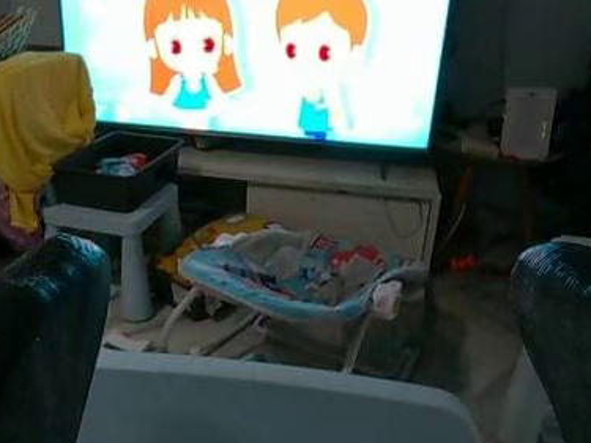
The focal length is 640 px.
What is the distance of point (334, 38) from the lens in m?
1.790

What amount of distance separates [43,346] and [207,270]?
110.8cm

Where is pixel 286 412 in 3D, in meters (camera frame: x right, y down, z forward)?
(-0.008, 0.139, 0.465)

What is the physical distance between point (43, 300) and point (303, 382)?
1.321 feet

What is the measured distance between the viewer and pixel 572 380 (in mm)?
89

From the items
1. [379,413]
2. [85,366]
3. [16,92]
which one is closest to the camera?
[85,366]

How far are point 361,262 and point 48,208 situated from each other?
0.786 metres

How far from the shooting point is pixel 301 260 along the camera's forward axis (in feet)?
5.121

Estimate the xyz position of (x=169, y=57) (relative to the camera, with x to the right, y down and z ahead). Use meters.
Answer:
(-0.378, -0.488, 1.871)

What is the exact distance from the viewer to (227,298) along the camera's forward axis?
110.2cm

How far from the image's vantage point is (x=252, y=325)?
63.37 inches

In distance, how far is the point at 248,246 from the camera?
1.415 m

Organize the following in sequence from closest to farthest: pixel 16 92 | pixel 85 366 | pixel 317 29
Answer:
pixel 85 366 < pixel 16 92 < pixel 317 29

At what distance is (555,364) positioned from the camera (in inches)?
3.69

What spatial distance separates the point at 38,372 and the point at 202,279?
3.539 feet

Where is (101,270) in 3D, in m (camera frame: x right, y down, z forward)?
(-0.030, 0.008, 0.098)

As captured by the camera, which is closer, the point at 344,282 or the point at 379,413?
the point at 379,413

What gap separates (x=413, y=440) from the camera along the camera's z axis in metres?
0.466

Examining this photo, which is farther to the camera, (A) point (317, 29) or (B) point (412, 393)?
(A) point (317, 29)

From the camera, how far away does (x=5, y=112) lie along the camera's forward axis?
141.5cm

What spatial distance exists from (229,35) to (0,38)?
62.0 centimetres

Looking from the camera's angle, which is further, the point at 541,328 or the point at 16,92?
the point at 16,92

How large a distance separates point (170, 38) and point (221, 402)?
1570mm
